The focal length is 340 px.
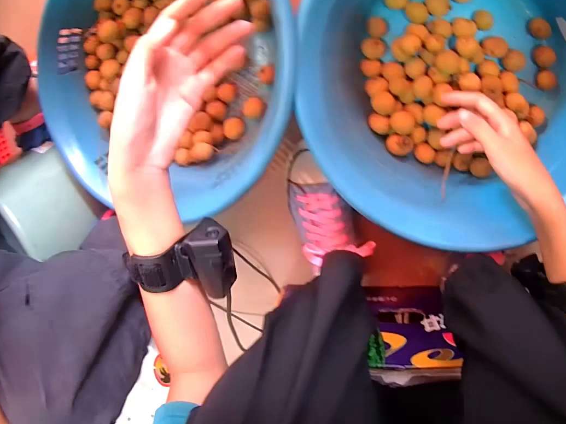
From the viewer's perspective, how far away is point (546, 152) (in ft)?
1.001

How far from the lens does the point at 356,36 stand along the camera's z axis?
323mm

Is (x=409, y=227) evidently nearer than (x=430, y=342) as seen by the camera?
Yes

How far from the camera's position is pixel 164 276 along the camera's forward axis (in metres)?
0.262

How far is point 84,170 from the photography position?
41.6cm

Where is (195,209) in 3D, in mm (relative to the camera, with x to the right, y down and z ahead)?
(-103, -3, 386)

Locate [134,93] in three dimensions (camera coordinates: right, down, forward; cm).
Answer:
(-10.0, -7.6, 19.7)

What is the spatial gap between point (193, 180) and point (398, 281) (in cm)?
34.3

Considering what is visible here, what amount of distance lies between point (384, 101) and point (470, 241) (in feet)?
0.589

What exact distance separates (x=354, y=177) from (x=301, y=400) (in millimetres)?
221

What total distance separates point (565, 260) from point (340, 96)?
10.81 inches

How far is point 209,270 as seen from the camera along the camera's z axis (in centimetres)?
26.8

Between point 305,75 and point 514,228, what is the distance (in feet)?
0.898

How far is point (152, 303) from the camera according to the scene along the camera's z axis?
28.5 centimetres

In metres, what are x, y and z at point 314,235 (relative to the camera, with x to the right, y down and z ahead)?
(0.040, 0.030, 0.428)

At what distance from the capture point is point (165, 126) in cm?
23.9

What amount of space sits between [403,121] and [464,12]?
15.3 centimetres

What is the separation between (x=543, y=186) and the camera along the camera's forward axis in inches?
8.45

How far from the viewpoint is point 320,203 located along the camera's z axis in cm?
41.9
